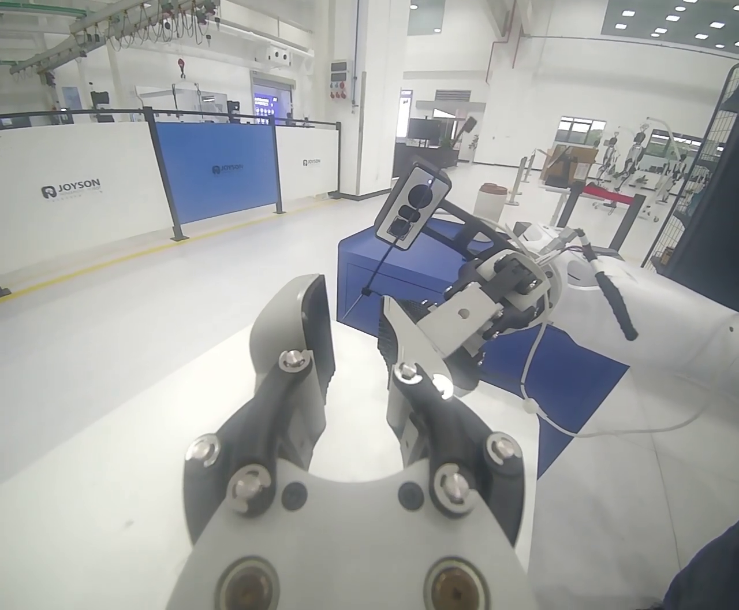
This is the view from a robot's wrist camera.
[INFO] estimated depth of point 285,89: 466.6 centimetres
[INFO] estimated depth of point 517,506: 6.0 centimetres
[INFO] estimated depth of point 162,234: 284.3 centimetres
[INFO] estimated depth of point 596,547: 82.1 centimetres
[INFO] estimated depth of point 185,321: 169.9 centimetres
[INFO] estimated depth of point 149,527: 29.6 centimetres
